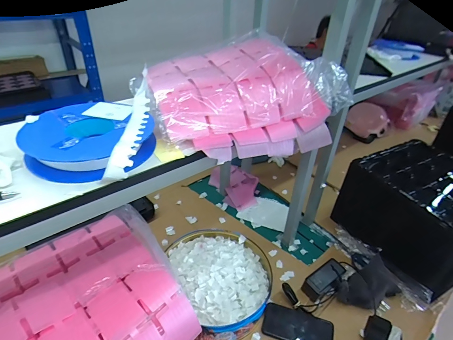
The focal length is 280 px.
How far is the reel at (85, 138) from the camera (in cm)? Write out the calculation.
Endpoints: (18, 147), (154, 122)
Physical size ≈ 23.8 cm
Apparent size = √((154 - 18)² + (147 - 122)²) = 138 px
Depth = focal length · physical size / apparent size = 280 · 23.8 / 138 = 48.3 cm
